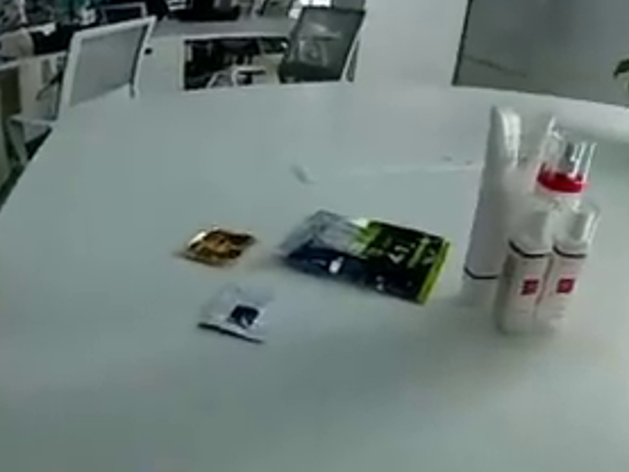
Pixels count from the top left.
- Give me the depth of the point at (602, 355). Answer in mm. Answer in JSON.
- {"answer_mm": 347}
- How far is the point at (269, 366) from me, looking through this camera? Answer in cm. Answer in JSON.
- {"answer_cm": 34.7}
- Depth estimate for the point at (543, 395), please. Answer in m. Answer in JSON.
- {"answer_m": 0.313}
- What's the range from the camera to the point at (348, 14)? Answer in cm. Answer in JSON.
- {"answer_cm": 216.3}
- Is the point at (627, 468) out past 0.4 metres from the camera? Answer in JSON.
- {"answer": false}
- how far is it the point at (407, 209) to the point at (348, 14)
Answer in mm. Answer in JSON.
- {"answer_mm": 1898}
